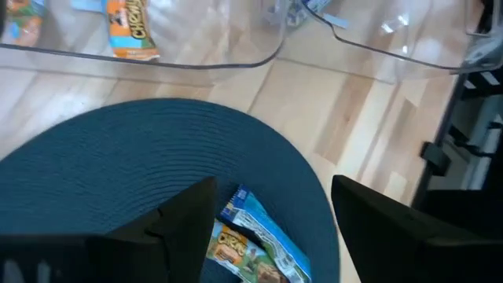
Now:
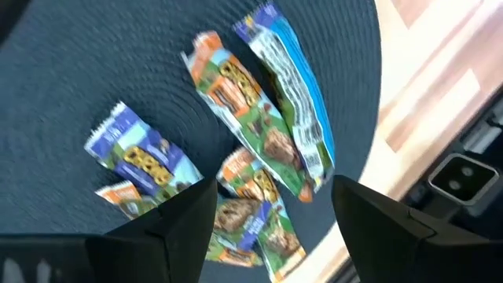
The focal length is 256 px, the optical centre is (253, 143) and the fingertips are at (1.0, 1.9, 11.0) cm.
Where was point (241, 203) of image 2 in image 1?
out of view
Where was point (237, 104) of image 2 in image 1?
[233, 258]
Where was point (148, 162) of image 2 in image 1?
out of view
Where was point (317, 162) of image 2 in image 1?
[298, 278]
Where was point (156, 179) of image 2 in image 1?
out of view
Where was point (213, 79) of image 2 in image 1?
[215, 248]
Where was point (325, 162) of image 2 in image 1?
[302, 277]
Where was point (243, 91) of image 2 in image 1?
[235, 248]
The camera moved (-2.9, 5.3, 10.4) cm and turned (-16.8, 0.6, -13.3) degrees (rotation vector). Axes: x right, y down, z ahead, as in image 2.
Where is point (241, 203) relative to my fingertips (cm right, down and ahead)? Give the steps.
Match in image 1: out of view, so can't triangulate
Estimated depth ≈ 18.4 cm
Right of the camera = (x - centre x) * depth / focal length = (241 - 253) * 18.4 / 256 = -0.9 cm
Down from the camera = (y - centre y) * depth / focal length = (203 - 143) * 18.4 / 256 = 4.3 cm
Offset = (right, down, depth) - fingertips = (-0.9, 4.3, 18.4) - (1.0, 1.9, 11.0) = (-1.9, 2.4, 7.4) cm
Would closing now pinch that exact spot? no
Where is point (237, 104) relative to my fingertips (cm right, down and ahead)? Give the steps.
Match in image 1: (233, 258)
Lens distortion: small
Without the rotation = (233, 258) rotated by (16.8, -0.6, 13.3) degrees = (216, 170)
Parallax in y = 170 - 104 = 66 px
Pixels from centre = 170 - 143 = 27 px
Depth = (focal length * move down - pixels from centre * move ahead) / parallax = (256 * 5.3 - 27 * 10.4) / 66 = (1356.8 - 280.8) / 66 = 1076 / 66 = 16.3 cm
Right of the camera = (x - centre x) * depth / focal length = (237 - 253) * 16.3 / 256 = -1.0 cm
Down from the camera = (y - centre y) * depth / focal length = (104 - 143) * 16.3 / 256 = -2.5 cm
Offset = (right, down, depth) - fingertips = (-1.0, -2.5, 16.3) - (1.0, 1.9, 11.0) = (-2.0, -4.4, 5.3) cm
Would closing now pinch that exact spot? no
